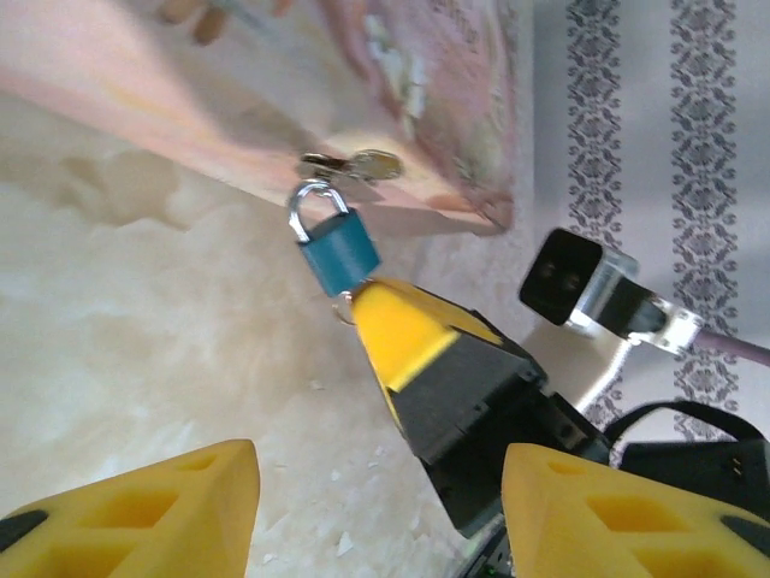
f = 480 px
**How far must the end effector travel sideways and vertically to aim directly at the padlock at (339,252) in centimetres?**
left by 1.5 cm, then up by 1.1 cm

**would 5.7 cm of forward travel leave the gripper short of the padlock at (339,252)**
yes

